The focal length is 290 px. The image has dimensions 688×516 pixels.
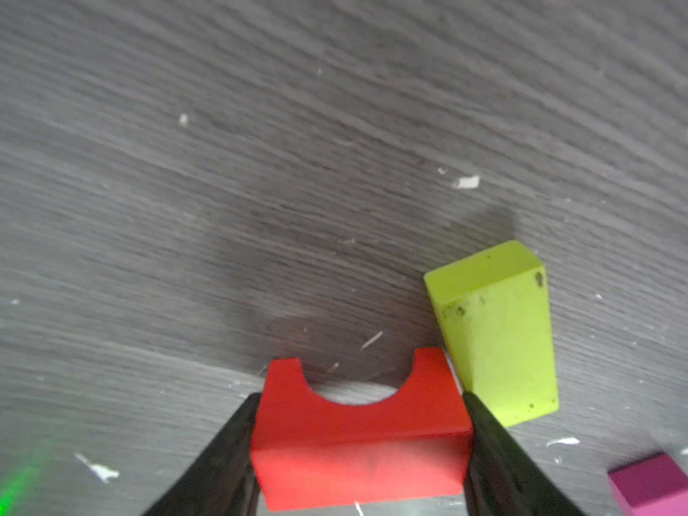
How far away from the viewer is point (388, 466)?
80mm

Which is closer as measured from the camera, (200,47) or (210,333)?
(200,47)

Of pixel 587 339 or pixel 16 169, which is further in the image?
pixel 587 339

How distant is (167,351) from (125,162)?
0.06 m

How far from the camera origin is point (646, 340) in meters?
0.11

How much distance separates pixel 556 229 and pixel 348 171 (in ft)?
0.21

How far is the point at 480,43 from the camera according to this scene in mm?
62

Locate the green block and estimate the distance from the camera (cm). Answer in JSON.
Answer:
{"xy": [494, 340], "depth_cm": 8.1}

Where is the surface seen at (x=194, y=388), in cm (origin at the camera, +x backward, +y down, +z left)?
(-10.7, 4.3, 5.3)

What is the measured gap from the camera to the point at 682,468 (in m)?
0.13

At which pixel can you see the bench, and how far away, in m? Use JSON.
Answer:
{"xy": [204, 179], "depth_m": 0.074}

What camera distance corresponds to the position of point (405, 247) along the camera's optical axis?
0.274ft

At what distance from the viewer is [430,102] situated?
0.07 meters

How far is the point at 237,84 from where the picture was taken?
2.54 inches

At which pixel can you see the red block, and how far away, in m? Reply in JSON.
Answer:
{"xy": [357, 450], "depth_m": 0.077}

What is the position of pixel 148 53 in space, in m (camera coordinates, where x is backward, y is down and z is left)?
(-0.062, -0.041, 0.041)

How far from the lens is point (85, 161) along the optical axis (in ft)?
0.23

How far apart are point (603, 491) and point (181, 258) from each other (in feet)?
0.76

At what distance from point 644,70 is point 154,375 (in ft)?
0.54
